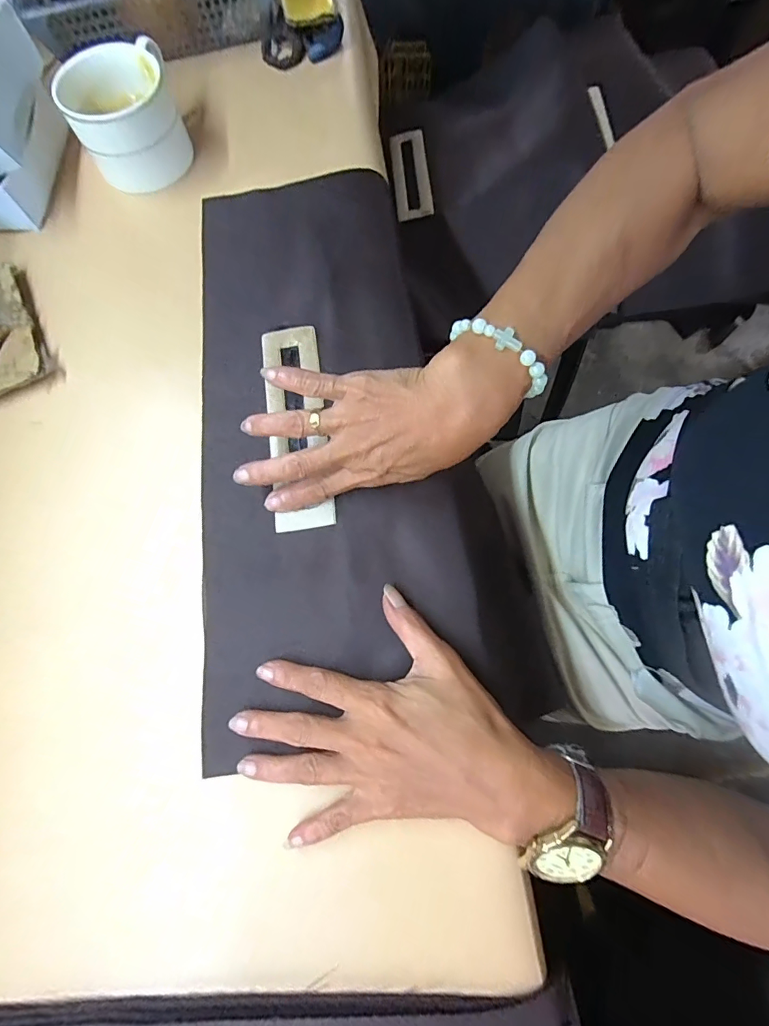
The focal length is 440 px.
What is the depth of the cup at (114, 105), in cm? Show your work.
Endpoints: (98, 44), (149, 194)
True size ~ 13.2 cm
Size in the image = sqrt((149 - 98)**2 + (194 - 44)**2) = 158 px
Depth = focal length * true size / size in the image = 440 * 13.2 / 158 = 36.8 cm
